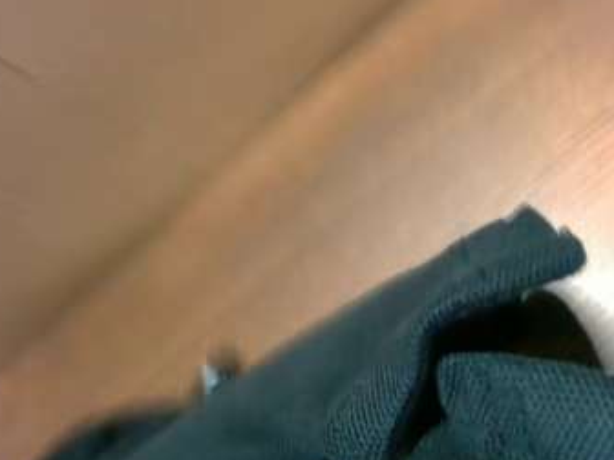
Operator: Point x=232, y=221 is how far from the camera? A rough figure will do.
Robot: about 69 centimeters
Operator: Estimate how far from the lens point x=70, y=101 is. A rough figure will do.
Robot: about 56 centimeters
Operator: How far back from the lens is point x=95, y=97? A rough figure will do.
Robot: about 57 centimeters
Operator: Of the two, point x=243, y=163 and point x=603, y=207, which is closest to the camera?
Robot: point x=603, y=207
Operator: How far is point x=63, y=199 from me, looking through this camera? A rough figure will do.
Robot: about 65 centimeters
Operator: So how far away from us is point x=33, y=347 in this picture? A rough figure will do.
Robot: about 81 centimeters
